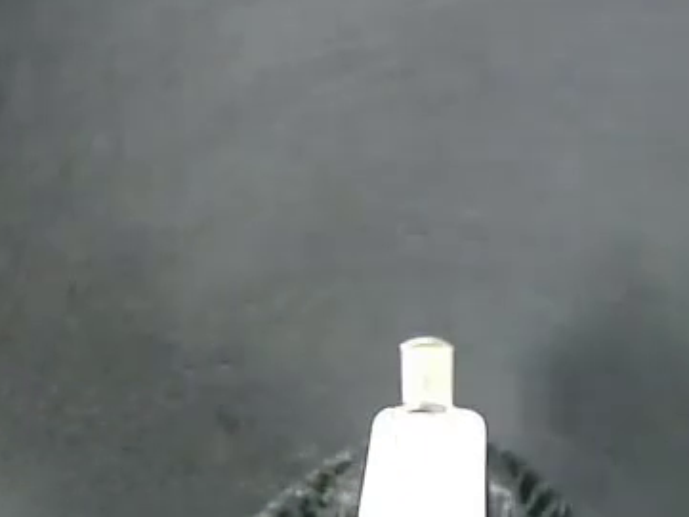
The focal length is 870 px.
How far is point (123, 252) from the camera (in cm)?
15.7
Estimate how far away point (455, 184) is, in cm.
14.9
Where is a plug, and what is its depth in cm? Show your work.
Position in the image: (422, 420)
Edge pixels: (362, 494), (487, 512)
Size in the image = sqrt((487 - 362)^2 + (512 - 494)^2) = 126 px
Actual size ≈ 1.7 cm
Distance = focal length * actual size / size in the image = 870 * 1.7 / 126 = 11.7 cm
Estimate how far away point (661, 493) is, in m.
0.156
